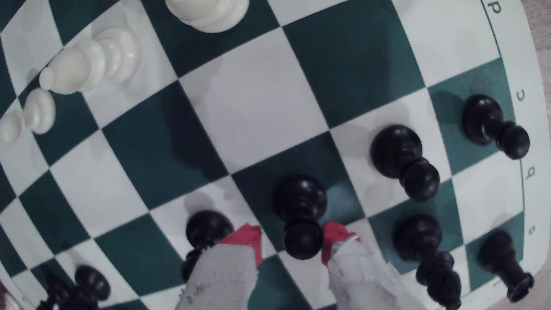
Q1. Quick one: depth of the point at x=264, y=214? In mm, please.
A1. Around 125 mm.

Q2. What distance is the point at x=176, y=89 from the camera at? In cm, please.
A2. It's about 10.6 cm away.

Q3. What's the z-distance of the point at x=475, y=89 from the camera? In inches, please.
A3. It's roughly 4.2 in from the lens.

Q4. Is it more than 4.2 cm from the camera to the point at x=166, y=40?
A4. yep

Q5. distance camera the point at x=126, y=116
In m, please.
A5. Looks like 0.109 m.

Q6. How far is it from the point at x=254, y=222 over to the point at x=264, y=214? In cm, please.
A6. I'd say 0.5 cm.

